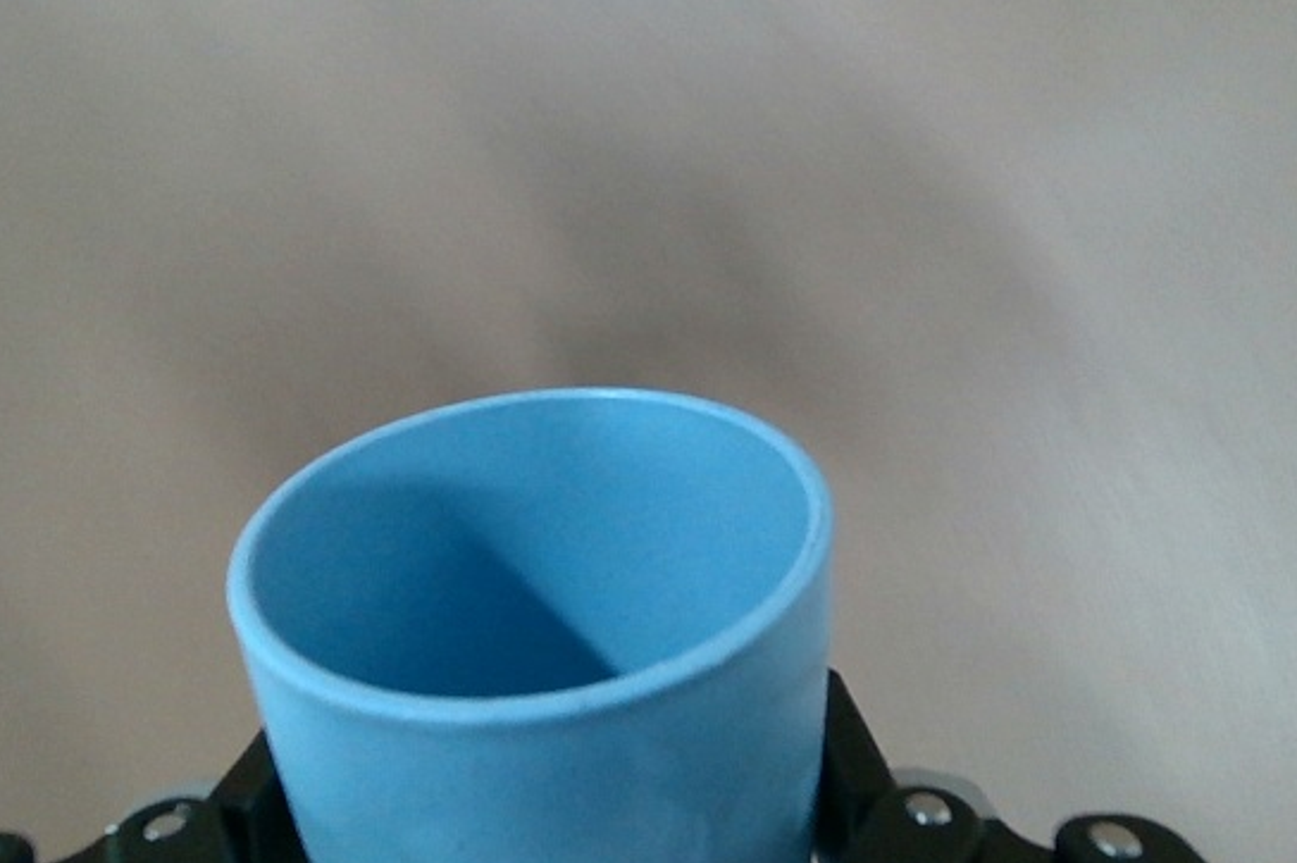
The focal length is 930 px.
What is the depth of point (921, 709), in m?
0.269
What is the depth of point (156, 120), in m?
0.346
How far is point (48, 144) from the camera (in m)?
0.362
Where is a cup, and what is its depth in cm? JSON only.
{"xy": [530, 616], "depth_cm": 16.2}
